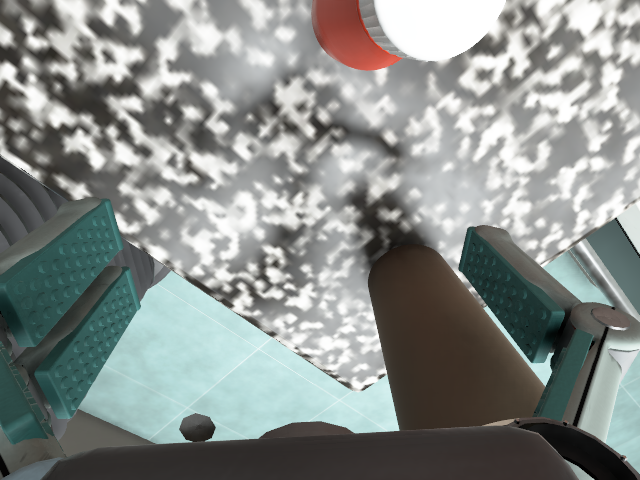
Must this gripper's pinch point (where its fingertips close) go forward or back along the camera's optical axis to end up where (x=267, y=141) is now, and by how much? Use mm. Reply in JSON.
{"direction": "forward", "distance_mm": 37}

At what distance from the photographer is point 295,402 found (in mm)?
1584

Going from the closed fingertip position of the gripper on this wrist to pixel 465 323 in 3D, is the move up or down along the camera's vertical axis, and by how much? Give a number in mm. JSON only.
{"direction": "down", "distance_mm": 28}

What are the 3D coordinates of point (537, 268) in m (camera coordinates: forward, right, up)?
(0.107, 0.064, -0.008)

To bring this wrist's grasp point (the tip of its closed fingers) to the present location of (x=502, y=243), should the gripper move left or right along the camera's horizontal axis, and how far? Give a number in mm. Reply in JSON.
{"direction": "right", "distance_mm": 67}

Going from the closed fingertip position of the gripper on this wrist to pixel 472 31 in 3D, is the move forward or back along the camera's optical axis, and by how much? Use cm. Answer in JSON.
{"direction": "back", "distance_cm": 6.8}

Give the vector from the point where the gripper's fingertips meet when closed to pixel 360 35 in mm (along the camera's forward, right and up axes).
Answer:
(-43, 17, 54)

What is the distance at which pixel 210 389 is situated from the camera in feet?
4.959

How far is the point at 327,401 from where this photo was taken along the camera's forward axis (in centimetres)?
159.3

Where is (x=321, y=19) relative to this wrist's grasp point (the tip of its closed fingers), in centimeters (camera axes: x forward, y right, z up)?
(-2.1, 0.8, 7.1)

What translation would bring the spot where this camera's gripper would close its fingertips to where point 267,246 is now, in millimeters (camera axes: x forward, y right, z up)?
(64, -21, 1)

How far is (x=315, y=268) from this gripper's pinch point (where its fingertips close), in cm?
7.4

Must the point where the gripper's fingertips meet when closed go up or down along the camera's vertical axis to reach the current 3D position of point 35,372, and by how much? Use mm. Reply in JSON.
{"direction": "down", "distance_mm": 28}

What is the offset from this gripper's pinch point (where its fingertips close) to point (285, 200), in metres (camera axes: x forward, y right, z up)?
(0.052, -0.010, 0.024)

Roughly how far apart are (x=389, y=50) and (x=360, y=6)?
1.1 centimetres

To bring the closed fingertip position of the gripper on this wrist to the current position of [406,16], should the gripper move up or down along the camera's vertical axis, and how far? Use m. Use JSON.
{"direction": "up", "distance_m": 0.042}

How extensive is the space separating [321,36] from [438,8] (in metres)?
0.066

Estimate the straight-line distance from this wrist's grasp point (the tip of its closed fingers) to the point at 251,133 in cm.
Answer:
6.8

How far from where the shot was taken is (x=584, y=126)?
6.93 inches
